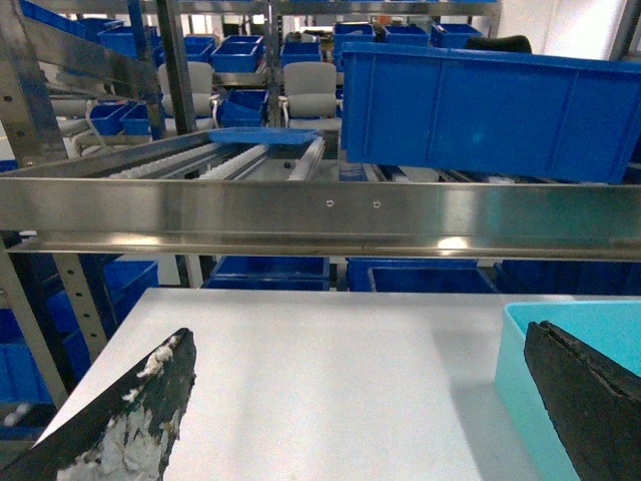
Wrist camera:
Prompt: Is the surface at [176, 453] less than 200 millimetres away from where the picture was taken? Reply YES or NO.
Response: NO.

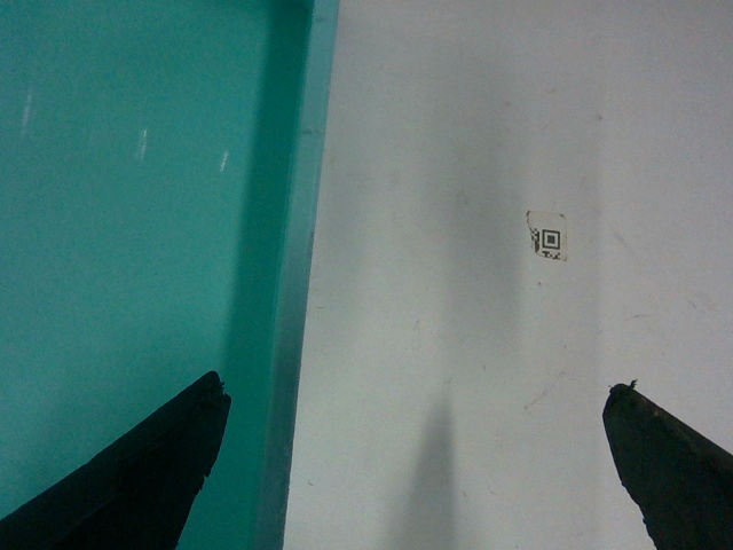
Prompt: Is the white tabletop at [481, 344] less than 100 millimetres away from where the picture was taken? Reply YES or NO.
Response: NO.

